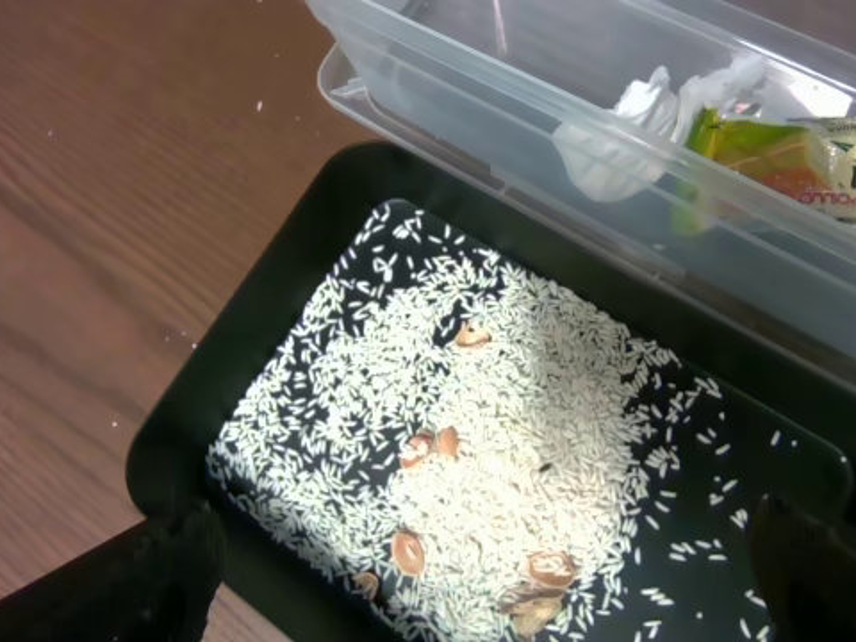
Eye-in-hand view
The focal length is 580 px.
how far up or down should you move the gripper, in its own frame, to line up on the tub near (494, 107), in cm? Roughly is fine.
Up by 5 cm
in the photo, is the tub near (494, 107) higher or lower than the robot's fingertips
Higher
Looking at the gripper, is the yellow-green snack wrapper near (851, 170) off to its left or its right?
Right
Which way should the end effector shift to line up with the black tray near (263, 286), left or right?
Left
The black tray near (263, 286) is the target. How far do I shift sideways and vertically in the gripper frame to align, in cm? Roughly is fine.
Left by 10 cm, then down by 3 cm
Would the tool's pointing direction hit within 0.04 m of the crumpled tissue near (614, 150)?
No
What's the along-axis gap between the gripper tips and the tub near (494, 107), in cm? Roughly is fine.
Approximately 16 cm
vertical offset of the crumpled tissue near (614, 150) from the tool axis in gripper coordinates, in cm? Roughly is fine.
Up by 4 cm
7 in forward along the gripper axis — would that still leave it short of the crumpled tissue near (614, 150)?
No
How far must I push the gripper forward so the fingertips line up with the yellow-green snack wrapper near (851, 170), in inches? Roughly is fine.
Approximately 7 in
